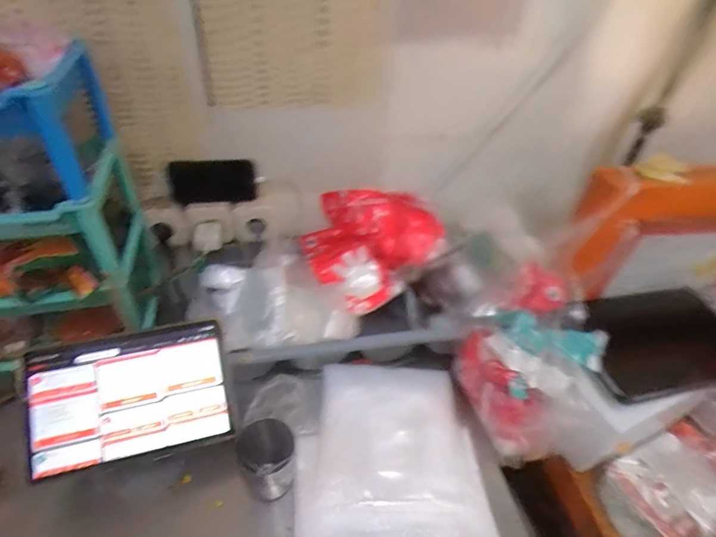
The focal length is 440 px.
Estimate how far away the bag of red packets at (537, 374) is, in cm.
63.0
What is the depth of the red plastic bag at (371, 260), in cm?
86.8
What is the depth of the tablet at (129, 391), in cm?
60.0
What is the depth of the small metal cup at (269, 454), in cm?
58.1
